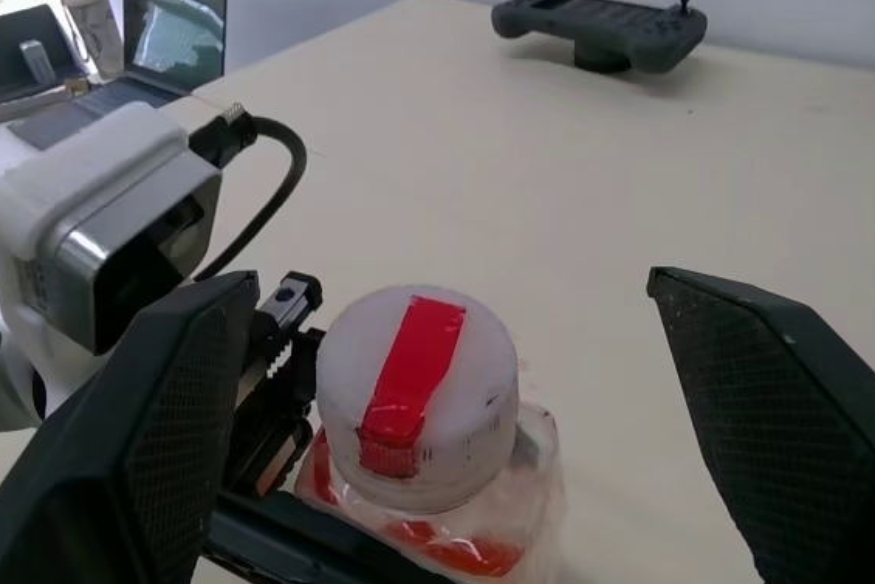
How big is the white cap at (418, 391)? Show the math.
Actual span ≈ 4.1 cm
Edge pixels: (418, 287), (418, 511)
Span in pixels = 511 - 287 = 224 px
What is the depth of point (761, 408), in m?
0.073
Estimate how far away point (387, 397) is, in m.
0.101
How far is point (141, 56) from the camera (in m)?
1.093
